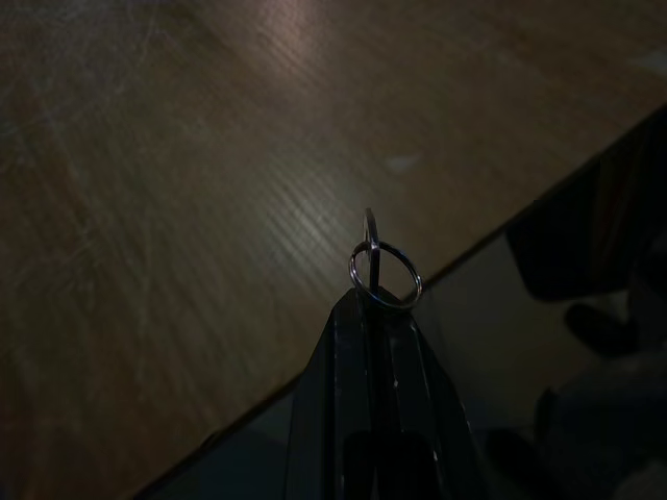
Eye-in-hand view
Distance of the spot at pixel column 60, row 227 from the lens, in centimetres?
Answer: 16.4 cm
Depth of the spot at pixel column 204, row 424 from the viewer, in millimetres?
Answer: 117 mm
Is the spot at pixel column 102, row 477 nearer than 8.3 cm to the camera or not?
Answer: nope
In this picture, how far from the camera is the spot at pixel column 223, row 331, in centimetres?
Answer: 13.0 cm
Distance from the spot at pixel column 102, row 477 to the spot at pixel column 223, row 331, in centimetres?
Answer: 5.0 cm
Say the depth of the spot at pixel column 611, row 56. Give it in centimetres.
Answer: 17.0 cm
